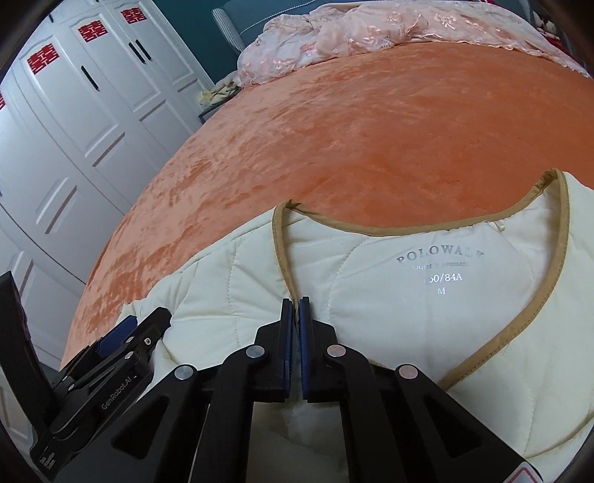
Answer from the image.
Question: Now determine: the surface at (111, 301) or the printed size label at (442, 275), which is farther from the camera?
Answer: surface at (111, 301)

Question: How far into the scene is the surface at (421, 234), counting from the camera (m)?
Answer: 0.107

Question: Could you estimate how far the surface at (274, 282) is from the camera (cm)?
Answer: 12.4

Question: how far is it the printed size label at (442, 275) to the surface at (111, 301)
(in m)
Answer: 0.359

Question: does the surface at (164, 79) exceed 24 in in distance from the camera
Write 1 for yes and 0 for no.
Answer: 1

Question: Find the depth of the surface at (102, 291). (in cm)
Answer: 27.0

